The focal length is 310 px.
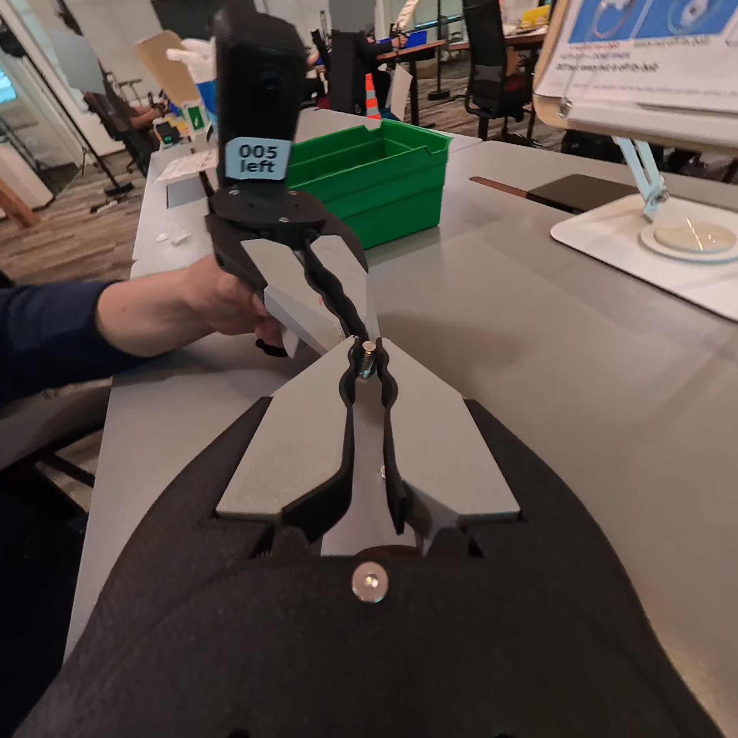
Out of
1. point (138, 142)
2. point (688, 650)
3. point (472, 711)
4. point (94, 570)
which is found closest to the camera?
point (472, 711)

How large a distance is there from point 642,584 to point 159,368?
0.407 meters

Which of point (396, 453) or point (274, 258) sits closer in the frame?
point (396, 453)

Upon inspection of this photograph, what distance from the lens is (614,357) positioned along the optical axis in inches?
9.57

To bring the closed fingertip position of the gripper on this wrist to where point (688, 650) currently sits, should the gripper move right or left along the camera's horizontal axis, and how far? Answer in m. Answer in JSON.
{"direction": "right", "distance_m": 0.139}

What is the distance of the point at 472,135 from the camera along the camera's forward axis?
11.173ft

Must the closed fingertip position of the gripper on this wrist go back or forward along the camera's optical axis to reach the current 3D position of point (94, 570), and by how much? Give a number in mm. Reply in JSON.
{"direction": "forward", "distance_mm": 43}

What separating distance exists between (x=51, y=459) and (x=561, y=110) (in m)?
1.192

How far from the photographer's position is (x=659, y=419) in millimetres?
205

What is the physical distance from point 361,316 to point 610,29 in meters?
0.329

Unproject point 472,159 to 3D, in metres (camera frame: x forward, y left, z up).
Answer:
(0.613, -0.204, 0.415)

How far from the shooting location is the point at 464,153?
64.2 cm

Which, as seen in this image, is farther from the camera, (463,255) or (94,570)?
(463,255)

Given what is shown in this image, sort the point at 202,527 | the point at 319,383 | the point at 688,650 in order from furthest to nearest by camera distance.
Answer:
the point at 688,650 > the point at 319,383 > the point at 202,527

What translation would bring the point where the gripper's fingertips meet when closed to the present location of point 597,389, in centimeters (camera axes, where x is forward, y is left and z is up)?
(7.4, -16.8, -2.9)

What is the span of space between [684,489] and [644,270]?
226 mm

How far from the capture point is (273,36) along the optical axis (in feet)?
0.490

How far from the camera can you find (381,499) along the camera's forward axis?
0.649 feet

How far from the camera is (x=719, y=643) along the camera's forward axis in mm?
134

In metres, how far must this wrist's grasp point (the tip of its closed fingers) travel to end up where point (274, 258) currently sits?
0.075

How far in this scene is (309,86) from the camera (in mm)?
4656

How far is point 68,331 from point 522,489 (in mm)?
385

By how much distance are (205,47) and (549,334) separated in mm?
794

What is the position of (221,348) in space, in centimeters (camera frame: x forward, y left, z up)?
(33.1, 15.7, 2.2)

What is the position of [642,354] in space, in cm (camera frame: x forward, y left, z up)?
(24.1, -21.3, 1.1)

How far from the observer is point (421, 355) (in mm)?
278

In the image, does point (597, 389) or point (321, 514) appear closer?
point (321, 514)
